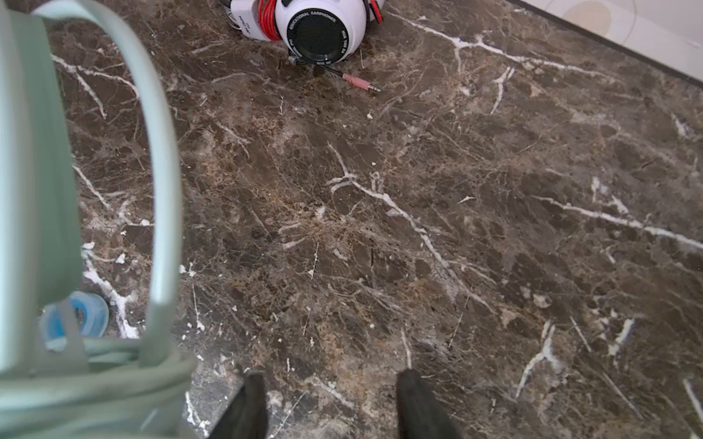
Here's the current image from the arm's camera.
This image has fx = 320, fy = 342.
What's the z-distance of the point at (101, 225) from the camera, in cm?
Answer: around 32.3 cm
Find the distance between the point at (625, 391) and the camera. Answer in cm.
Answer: around 29.6 cm
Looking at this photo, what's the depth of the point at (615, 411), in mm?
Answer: around 291 mm
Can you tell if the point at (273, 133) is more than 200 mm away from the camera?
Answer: yep
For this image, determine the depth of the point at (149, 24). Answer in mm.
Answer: around 399 mm
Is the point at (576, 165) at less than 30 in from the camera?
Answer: yep
